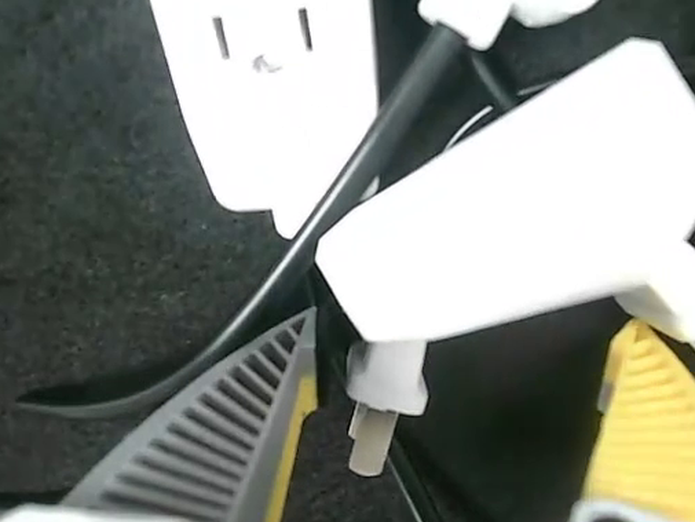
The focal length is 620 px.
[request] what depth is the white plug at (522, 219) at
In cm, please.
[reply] Approx. 9.5cm
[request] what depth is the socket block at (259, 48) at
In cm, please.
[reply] Approx. 10.2cm
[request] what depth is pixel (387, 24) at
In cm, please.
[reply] Approx. 12.4cm
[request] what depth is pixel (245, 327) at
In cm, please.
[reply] Approx. 13.1cm
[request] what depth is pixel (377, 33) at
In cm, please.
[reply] Approx. 12.5cm
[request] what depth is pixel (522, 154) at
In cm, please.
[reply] Approx. 9.2cm
